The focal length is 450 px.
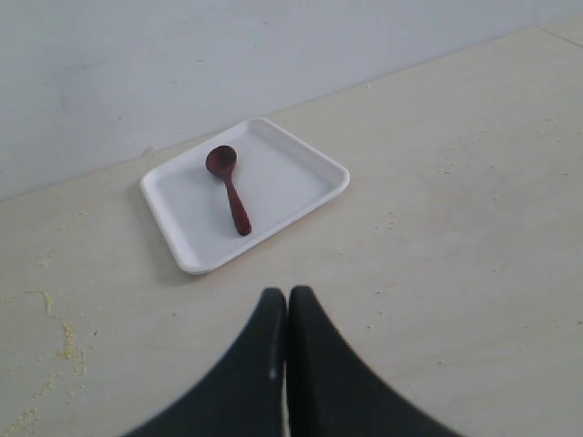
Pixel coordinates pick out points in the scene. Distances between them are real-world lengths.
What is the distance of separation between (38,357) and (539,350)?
0.40 meters

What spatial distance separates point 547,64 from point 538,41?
77 millimetres

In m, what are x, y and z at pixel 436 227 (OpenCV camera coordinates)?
(0.127, 0.024, 0.386)

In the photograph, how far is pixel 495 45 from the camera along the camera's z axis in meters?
0.64

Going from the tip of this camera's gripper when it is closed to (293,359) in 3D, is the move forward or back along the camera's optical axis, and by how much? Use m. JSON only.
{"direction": "back", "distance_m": 0.028}

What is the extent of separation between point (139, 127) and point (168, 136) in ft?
0.14

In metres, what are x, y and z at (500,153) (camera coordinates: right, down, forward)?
(0.206, -0.045, 0.440)

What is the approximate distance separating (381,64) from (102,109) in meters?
0.41

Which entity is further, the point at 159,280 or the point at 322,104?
the point at 322,104

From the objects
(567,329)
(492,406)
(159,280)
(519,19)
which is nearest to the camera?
(492,406)

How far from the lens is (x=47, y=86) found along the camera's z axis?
62.6 cm

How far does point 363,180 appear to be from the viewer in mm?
473

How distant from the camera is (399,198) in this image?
17.01 inches

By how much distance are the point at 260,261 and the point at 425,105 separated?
11.88 inches

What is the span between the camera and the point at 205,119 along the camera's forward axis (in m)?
0.68

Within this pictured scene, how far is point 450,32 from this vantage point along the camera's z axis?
25.10 inches

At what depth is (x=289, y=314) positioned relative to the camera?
0.10 metres

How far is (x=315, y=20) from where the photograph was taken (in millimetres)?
610

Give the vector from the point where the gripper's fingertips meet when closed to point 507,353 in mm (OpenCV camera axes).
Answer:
(136, 64, 160)

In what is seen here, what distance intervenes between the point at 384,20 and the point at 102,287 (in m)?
0.49

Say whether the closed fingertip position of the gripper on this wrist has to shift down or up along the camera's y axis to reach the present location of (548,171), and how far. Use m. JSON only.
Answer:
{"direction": "up", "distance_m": 0.057}

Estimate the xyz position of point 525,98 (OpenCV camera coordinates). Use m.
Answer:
(0.263, -0.112, 0.505)

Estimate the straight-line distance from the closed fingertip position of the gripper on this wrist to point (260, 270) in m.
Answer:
0.29

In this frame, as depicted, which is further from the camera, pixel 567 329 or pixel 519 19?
pixel 519 19

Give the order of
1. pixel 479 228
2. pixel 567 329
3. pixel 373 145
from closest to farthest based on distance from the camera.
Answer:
pixel 567 329
pixel 479 228
pixel 373 145

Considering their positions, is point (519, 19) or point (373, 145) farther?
point (519, 19)

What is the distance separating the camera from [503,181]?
1.336 feet
